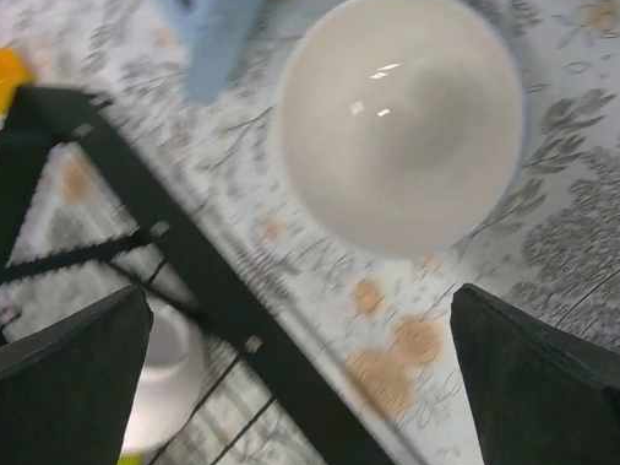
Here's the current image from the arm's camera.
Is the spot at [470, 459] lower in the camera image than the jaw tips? Yes.
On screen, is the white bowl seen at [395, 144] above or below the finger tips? In the photo, the white bowl seen at [395, 144] is above the finger tips.
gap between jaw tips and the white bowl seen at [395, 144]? 16.9cm, roughly.
